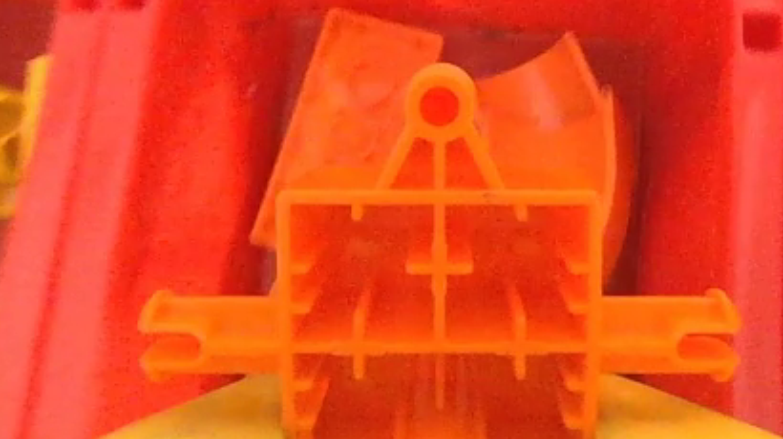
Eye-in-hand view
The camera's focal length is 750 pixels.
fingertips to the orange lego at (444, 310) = 2.7cm
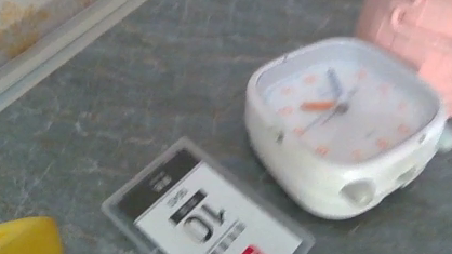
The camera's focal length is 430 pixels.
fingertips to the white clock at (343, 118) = 13.3cm
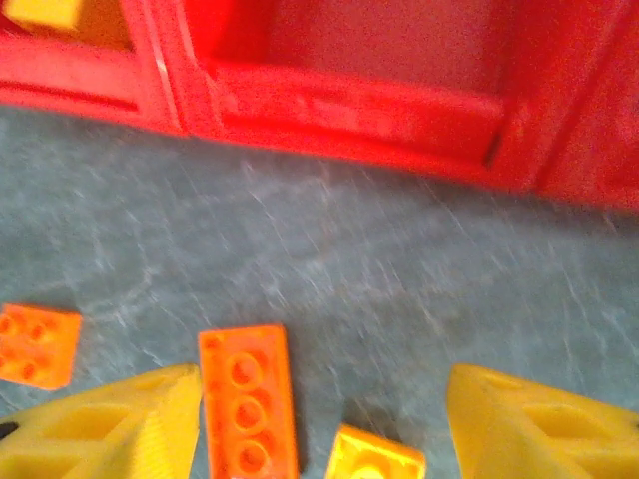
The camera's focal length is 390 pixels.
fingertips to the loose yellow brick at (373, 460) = 6.4cm
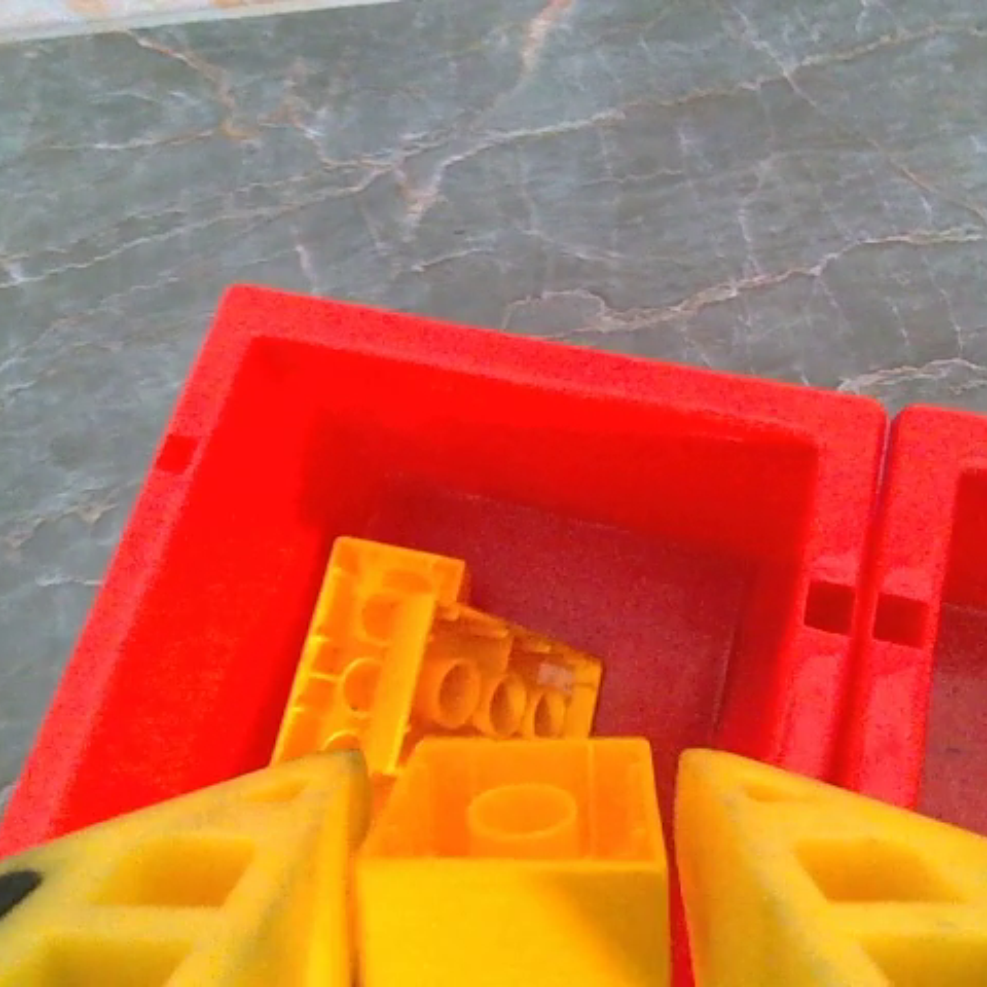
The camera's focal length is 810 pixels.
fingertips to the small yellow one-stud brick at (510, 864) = 1.3cm
